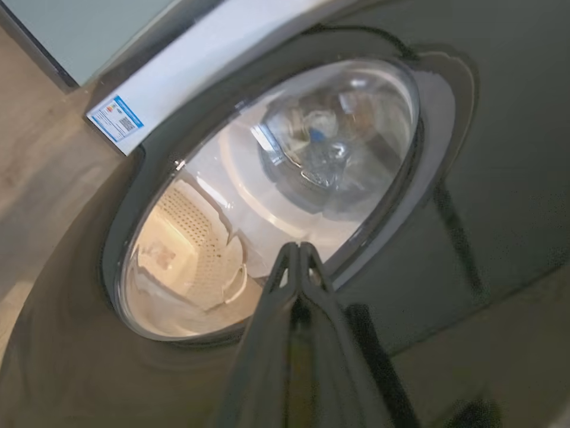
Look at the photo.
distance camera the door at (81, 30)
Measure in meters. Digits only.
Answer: 0.446
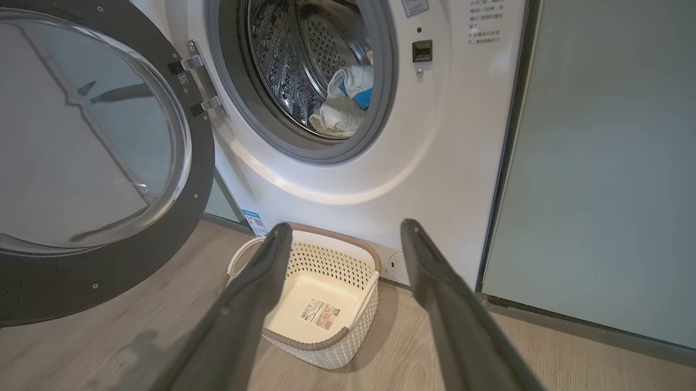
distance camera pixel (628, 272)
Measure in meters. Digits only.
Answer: 0.321
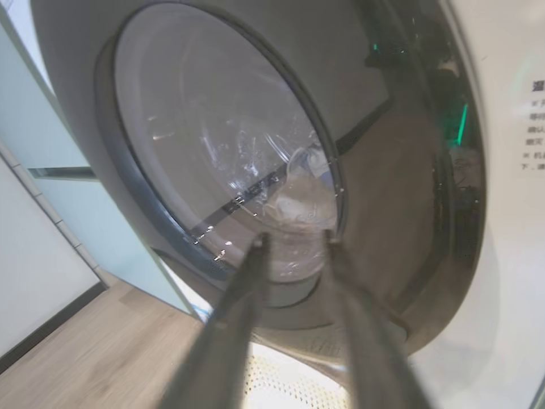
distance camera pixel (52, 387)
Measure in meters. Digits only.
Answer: 0.745
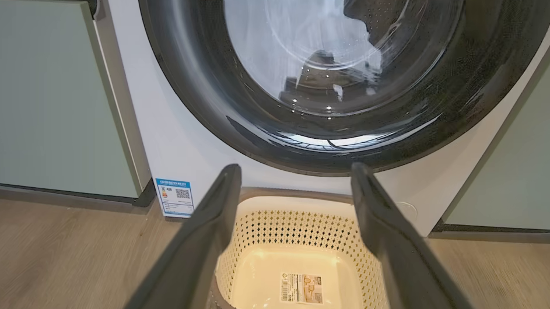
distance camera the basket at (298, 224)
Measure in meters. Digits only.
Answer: 0.601
